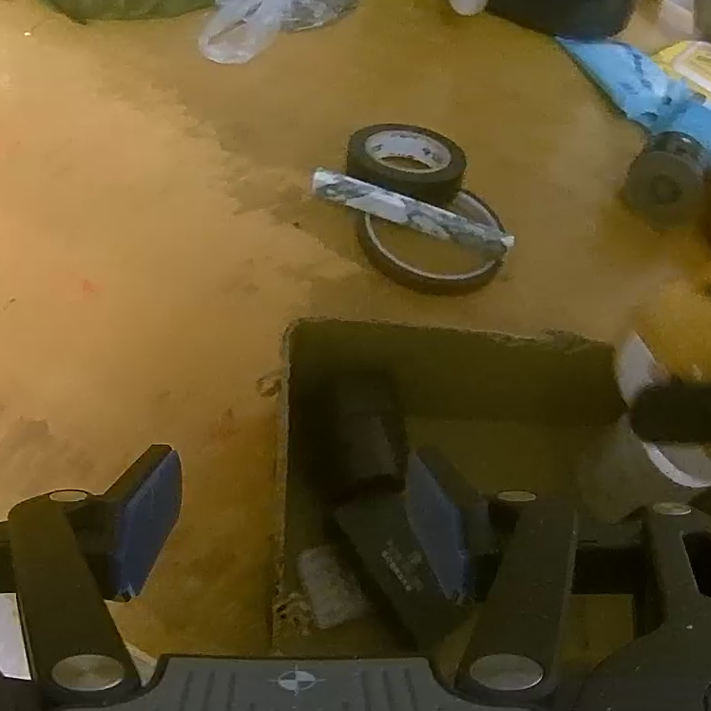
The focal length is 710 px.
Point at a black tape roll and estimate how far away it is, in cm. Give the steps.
Pixel: (377, 149)
Endpoints: (350, 139), (463, 179)
Apparent span = √((463 − 350)² + (179 − 139)²) = 120 px
Actual span ≈ 7.2 cm
Distance = focal length × actual span / apparent span = 710 × 7.2 / 120 = 42.6 cm
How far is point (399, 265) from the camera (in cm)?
38.3
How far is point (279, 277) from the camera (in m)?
0.38
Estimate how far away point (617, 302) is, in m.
0.41
